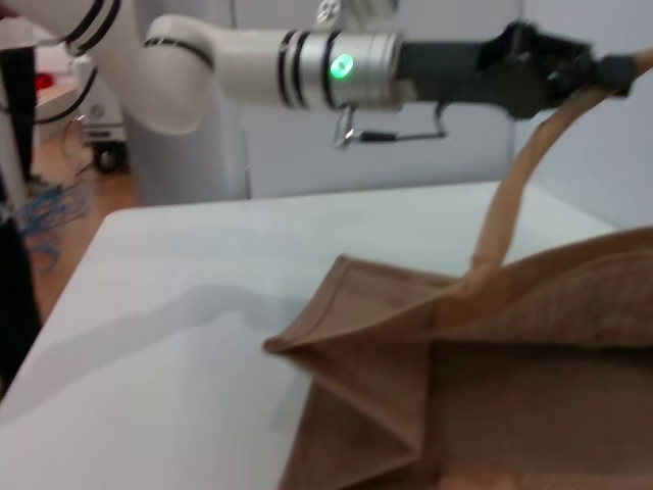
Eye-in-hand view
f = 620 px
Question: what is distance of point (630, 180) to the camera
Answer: 69.0 cm

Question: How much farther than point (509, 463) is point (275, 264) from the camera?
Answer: 28.1 cm

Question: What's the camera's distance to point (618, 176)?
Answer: 70.7 cm

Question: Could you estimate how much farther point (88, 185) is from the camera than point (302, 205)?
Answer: 300.7 cm

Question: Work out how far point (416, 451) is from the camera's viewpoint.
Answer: 36.9 cm

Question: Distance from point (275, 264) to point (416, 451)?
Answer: 32.2 cm

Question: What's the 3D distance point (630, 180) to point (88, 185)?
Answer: 366.8 cm

